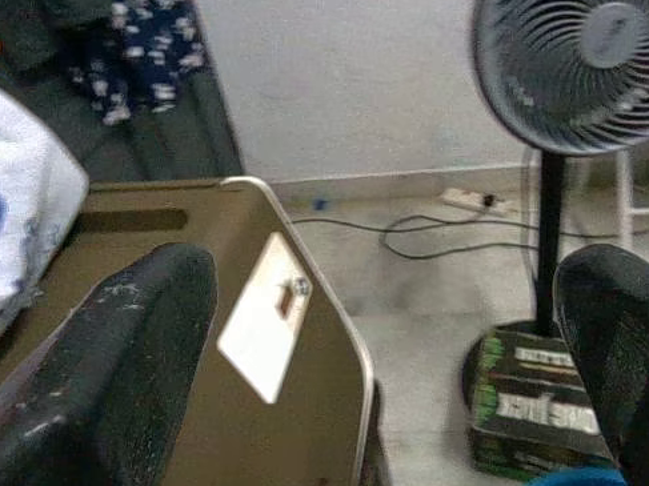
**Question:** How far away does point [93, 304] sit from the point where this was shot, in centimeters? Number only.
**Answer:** 7.1

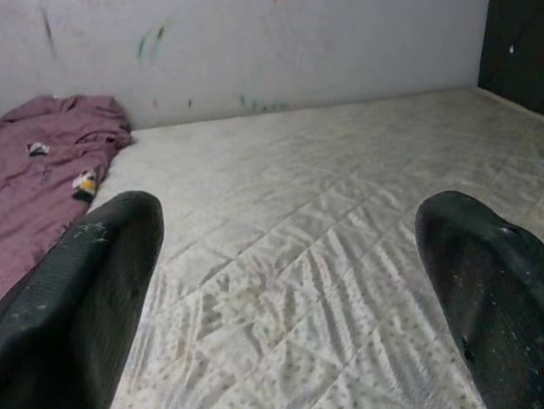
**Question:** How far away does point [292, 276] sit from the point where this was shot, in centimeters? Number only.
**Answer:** 68.3

